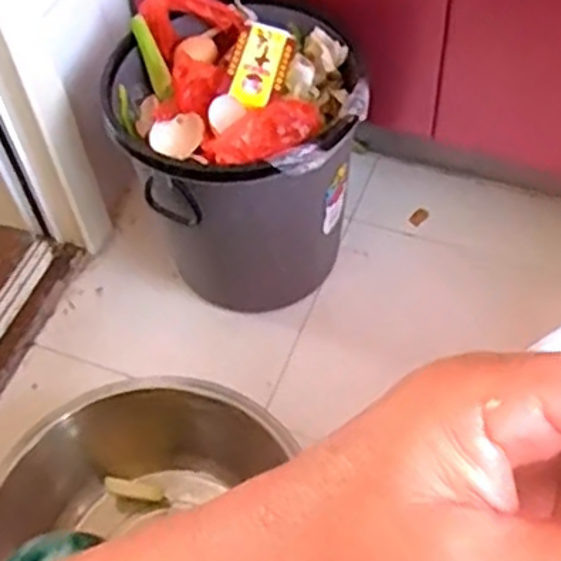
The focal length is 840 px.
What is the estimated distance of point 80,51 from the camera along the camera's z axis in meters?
0.91

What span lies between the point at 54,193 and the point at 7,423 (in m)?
0.28

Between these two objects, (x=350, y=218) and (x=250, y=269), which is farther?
(x=350, y=218)

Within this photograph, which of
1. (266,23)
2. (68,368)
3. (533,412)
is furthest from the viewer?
(68,368)

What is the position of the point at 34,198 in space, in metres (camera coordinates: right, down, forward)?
(-0.296, -0.099, 1.010)

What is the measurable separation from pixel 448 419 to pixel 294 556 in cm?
4.9

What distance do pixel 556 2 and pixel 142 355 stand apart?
2.563 ft

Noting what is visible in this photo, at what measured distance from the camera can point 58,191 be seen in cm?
101.0

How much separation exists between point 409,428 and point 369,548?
1.15 inches

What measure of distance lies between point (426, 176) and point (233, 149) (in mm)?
430

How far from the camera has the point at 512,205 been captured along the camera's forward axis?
3.549 ft

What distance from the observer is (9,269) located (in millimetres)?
1042

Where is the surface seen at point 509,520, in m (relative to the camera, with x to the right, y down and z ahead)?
(0.052, 0.054, 0.188)

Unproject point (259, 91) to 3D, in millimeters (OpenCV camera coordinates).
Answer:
(-21, -184, 818)

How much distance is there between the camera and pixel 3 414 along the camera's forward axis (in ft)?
3.10

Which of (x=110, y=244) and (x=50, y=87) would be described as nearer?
(x=50, y=87)

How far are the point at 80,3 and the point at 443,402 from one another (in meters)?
0.81

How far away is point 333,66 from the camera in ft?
2.80

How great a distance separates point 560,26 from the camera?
122.4 cm

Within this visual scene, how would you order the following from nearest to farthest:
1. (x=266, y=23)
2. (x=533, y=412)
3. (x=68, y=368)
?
(x=533, y=412) → (x=266, y=23) → (x=68, y=368)

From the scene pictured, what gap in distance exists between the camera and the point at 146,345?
38.98 inches

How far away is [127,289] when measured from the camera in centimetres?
103.8

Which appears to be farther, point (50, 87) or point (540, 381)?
point (50, 87)
